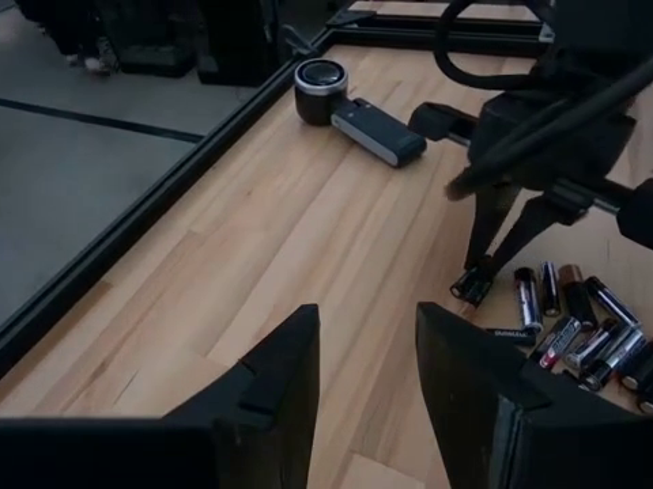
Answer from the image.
Q1. One person says the black-and-copper Duracell battery at 650,360 is left of the small dark-ended battery at 551,304 in the camera view; another says right. Which word did the correct person use: right or left?
A1. right

Q2. If the photo were cut vertically halfway between the small dark-ended battery at 551,304 and the black-and-copper Duracell battery at 650,360, would the black-and-copper Duracell battery at 650,360 be on the right or left piece?
A2. right

